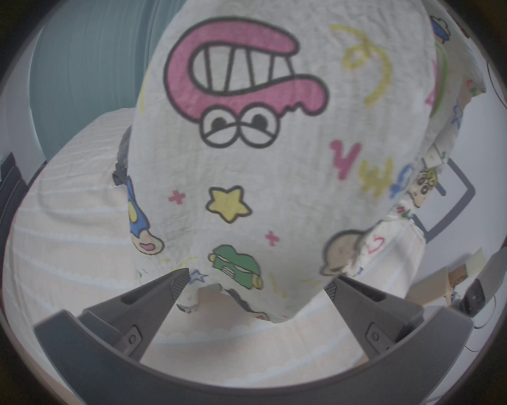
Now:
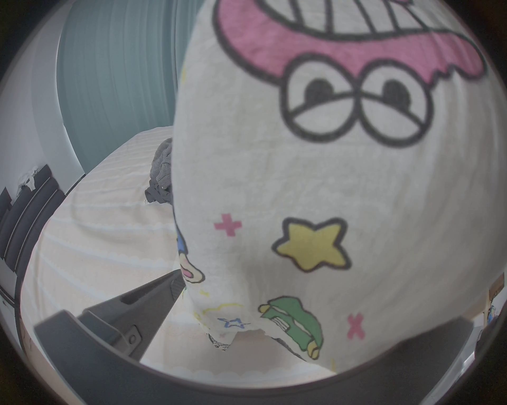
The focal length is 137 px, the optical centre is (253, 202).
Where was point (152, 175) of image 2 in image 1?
[119, 158]
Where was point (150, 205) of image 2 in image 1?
[117, 188]
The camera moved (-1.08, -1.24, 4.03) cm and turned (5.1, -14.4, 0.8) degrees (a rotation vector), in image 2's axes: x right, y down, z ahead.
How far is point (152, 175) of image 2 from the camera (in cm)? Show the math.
In image 1: (119, 158)
Lens distortion: too large to triangulate
Estimated depth: about 29.8 cm
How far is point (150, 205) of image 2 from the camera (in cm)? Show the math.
In image 1: (117, 188)
Lens distortion: too large to triangulate
Estimated depth: about 28.5 cm
